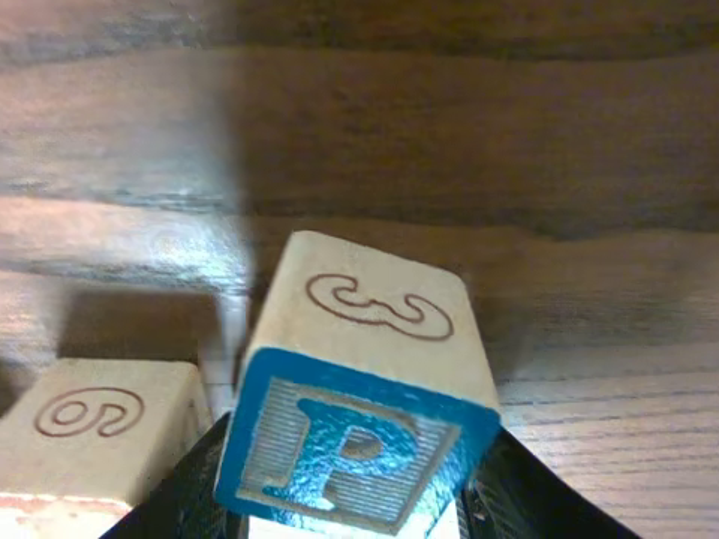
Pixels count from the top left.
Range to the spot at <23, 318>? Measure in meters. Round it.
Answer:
Roughly 0.09 meters from the viewpoint.
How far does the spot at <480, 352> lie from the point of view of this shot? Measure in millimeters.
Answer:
Approximately 66 millimeters.
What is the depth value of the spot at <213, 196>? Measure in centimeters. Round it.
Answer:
About 8 centimeters from the camera.
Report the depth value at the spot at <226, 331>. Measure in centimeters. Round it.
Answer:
Close to 9 centimeters.
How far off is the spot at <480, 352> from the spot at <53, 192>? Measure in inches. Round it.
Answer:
Somewhere around 3 inches.
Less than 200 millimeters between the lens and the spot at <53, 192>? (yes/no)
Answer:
yes
